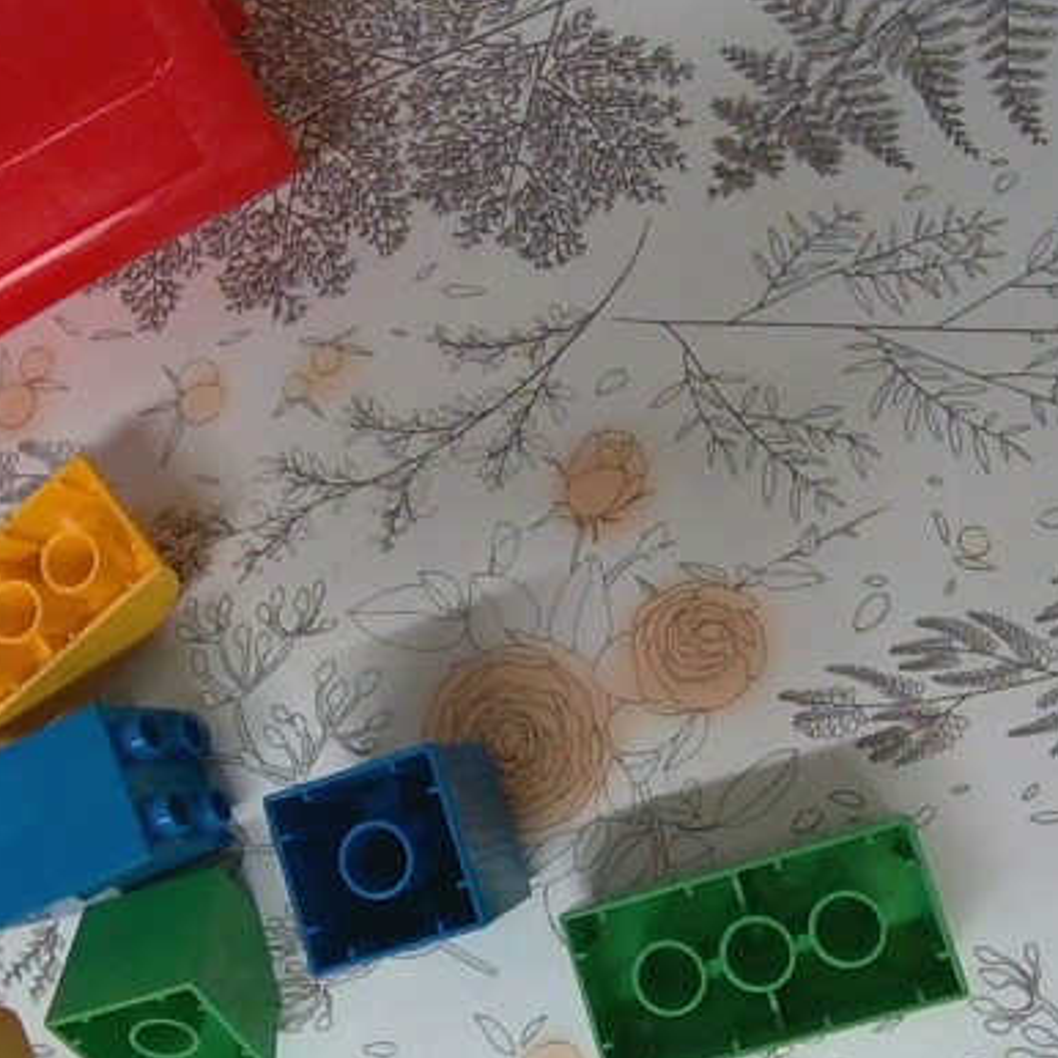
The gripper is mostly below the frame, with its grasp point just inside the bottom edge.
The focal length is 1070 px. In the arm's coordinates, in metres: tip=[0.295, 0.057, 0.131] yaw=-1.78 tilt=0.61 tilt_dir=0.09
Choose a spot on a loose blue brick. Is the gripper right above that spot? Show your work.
Loose blue brick: pixel (390, 856)
Going straight down, the gripper lands at: (680, 920)
Error right in the picture ~ -0.048 m
Error up in the picture ~ 0.012 m
Picture right, in the arm's axes = (cos(yaw), sin(yaw)) = (cos(-1.78), sin(-1.78)) = (-0.208, -0.978)
Picture up, in the arm's axes = (-sin(yaw), cos(yaw)) = (0.978, -0.208)
Move = error right * picture right + error up * picture up = -0.048 * (-0.208, -0.978) + 0.012 * (0.978, -0.208) = (0.022, 0.044) m
Goal = tip + move = (0.295, 0.057) + (0.022, 0.044) = (0.317, 0.101) m
Length of the move = sqrt(0.022**2 + 0.044**2) = 0.049 m
Lined up (within 0.02 m)? 0.049 >= 0.02, so no
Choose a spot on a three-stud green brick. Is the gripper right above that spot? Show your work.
Three-stud green brick: pixel (766, 952)
Going straight down, the gripper lands at: (680, 920)
Error right in the picture ~ 0.016 m
Error up in the picture ~ -0.006 m
Picture right, in the arm's axes = (cos(yaw), sin(yaw)) = (cos(-1.78), sin(-1.78)) = (-0.208, -0.978)
Picture up, in the arm's axes = (-sin(yaw), cos(yaw)) = (0.978, -0.208)
Move = error right * picture right + error up * picture up = 0.016 * (-0.208, -0.978) + (-0.006) * (0.978, -0.208) = (-0.009, -0.014) m
Goal = tip + move = (0.295, 0.057) + (-0.009, -0.014) = (0.286, 0.043) m
Length of the move = sqrt((-0.009)**2 + (-0.014)**2) = 0.017 m
Lined up (within 0.02 m)? 0.017 < 0.02, so yes
